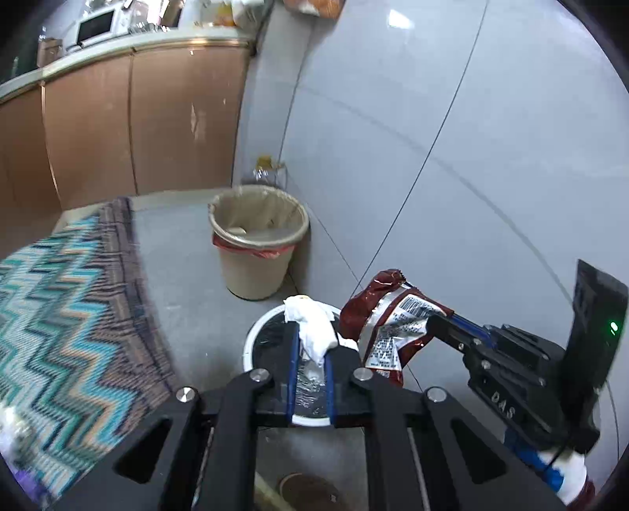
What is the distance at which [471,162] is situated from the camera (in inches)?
9.53

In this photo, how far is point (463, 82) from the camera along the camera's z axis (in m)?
0.208

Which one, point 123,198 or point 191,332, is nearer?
point 123,198

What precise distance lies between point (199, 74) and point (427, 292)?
0.976m

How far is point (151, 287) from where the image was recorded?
27.04 inches

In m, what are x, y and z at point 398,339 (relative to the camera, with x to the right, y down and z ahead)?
(0.071, 0.060, 0.179)

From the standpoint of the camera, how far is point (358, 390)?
0.076 m

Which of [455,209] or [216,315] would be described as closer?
[455,209]

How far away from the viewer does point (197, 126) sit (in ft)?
2.504

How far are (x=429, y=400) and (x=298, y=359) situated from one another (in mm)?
54

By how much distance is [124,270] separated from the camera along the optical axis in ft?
0.632

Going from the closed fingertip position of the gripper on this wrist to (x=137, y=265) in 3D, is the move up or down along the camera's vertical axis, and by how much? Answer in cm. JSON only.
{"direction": "up", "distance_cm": 3.3}

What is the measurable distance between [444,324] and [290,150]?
2.459 ft

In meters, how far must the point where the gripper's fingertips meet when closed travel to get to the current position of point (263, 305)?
0.657

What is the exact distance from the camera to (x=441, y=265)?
317 mm

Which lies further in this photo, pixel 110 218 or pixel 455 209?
pixel 455 209

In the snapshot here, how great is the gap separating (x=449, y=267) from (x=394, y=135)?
9.33 inches

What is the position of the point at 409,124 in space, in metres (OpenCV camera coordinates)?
(0.158, -0.225, 0.319)

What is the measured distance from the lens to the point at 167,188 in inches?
35.60

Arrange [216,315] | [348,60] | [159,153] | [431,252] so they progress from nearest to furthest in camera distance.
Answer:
[431,252] < [348,60] < [216,315] < [159,153]

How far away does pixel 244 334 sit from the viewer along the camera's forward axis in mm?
677

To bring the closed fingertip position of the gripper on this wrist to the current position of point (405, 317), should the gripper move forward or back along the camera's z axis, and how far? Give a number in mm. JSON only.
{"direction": "forward", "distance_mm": 48}

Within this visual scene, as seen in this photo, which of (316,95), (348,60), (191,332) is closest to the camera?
(348,60)

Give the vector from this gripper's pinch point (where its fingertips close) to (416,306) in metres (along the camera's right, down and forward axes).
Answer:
(0.085, -0.001, 0.048)

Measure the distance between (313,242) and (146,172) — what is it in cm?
78.9

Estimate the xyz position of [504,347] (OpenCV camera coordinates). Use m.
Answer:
(0.151, 0.065, 0.135)

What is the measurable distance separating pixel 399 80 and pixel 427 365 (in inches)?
19.49
